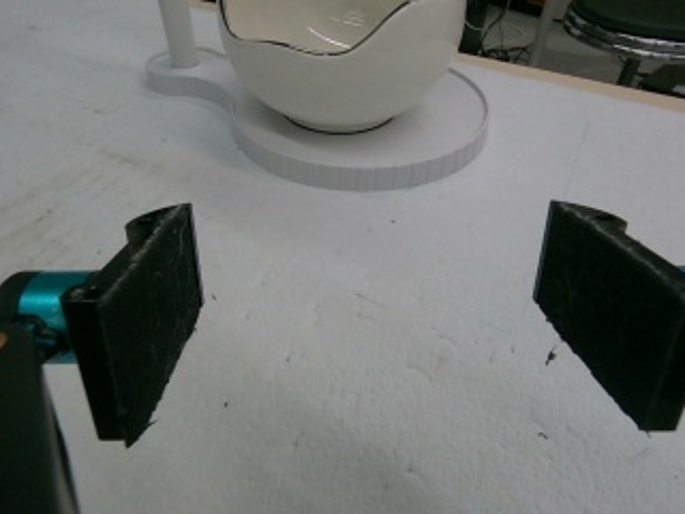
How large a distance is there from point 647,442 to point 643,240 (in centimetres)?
11.1

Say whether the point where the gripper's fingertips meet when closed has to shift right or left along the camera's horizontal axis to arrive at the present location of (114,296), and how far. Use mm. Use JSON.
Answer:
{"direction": "left", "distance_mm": 42}

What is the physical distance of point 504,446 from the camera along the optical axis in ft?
0.510

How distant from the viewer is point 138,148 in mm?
285

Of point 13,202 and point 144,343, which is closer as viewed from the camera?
point 144,343

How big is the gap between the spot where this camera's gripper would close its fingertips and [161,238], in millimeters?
48

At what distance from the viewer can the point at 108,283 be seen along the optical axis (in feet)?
0.241

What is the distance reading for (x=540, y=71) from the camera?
409 mm

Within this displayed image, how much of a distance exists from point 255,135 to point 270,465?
0.187 m

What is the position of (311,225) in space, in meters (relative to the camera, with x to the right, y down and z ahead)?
(-0.016, -0.016, 0.234)

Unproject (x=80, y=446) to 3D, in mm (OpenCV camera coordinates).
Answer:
(-87, 63, 152)

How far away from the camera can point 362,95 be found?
23.5 cm

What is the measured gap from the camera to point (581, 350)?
0.316ft

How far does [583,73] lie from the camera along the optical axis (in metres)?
1.944

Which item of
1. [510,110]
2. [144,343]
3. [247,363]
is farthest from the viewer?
[510,110]

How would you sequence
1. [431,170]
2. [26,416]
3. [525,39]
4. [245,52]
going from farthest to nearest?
[525,39], [431,170], [245,52], [26,416]

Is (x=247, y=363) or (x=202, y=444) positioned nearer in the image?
(x=202, y=444)

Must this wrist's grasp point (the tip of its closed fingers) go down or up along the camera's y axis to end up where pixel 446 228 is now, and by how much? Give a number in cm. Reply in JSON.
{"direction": "up", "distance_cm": 2.1}

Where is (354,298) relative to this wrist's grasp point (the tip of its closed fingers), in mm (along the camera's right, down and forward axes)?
(-1, 11, 88)

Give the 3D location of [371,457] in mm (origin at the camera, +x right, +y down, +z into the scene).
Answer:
(9, 65, 152)

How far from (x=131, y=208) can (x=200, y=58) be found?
170mm

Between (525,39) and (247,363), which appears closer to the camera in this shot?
(247,363)

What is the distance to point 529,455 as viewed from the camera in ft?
0.504

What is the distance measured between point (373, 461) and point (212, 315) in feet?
0.285

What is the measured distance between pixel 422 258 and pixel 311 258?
2.05 inches

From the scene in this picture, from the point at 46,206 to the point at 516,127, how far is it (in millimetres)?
287

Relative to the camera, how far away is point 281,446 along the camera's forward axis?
154 millimetres
